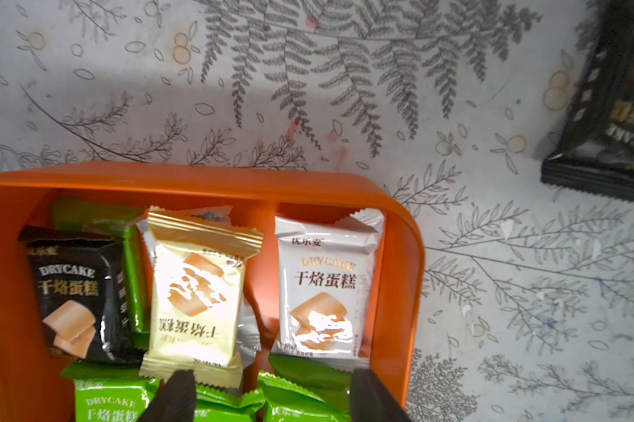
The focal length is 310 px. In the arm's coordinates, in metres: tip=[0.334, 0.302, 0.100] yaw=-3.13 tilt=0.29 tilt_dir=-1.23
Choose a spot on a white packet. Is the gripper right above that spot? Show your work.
White packet: pixel (327, 253)
Spot straight below the gripper: (286, 292)
Offset right in the image ~ 0.019 m
Offset up in the image ~ 0.021 m
Image right, in the arm's axes = (cos(yaw), sin(yaw)) = (cos(-3.13), sin(-3.13)) = (-1.000, -0.012)
Image up, in the arm's axes = (-sin(yaw), cos(yaw)) = (0.012, -1.000)
Move = offset right * image right + offset up * image up = 0.019 * (-1.000, -0.012) + 0.021 * (0.012, -1.000) = (-0.019, -0.021) m
Goal = tip + move = (0.334, 0.302) + (-0.019, -0.021) = (0.315, 0.281) m
Length of the move = sqrt((-0.019)**2 + (-0.021)**2) = 0.028 m
Lined up (within 0.02 m)? 0.028 >= 0.02, so no
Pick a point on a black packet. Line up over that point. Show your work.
Black packet: pixel (76, 261)
Spot straight below the gripper: (286, 292)
Offset right in the image ~ -0.103 m
Offset up in the image ~ 0.015 m
Image right, in the arm's axes = (cos(yaw), sin(yaw)) = (cos(-3.13), sin(-3.13)) = (-1.000, -0.012)
Image up, in the arm's axes = (-sin(yaw), cos(yaw)) = (0.012, -1.000)
Move = offset right * image right + offset up * image up = -0.103 * (-1.000, -0.012) + 0.015 * (0.012, -1.000) = (0.103, -0.014) m
Goal = tip + move = (0.334, 0.302) + (0.103, -0.014) = (0.437, 0.288) m
Length of the move = sqrt(0.103**2 + (-0.014)**2) = 0.104 m
Lined up before moving (within 0.02 m)? 0.104 >= 0.02, so no
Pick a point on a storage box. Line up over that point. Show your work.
Storage box: pixel (9, 202)
Spot straight below the gripper: (286, 292)
Offset right in the image ~ -0.127 m
Offset up in the image ~ 0.043 m
Image right, in the arm's axes = (cos(yaw), sin(yaw)) = (cos(-3.13), sin(-3.13)) = (-1.000, -0.012)
Image up, in the arm's axes = (-sin(yaw), cos(yaw)) = (0.012, -1.000)
Move = offset right * image right + offset up * image up = -0.127 * (-1.000, -0.012) + 0.043 * (0.012, -1.000) = (0.128, -0.041) m
Goal = tip + move = (0.334, 0.302) + (0.128, -0.041) = (0.462, 0.261) m
Length of the move = sqrt(0.128**2 + (-0.041)**2) = 0.134 m
Lined up before moving (within 0.02 m)? 0.134 >= 0.02, so no
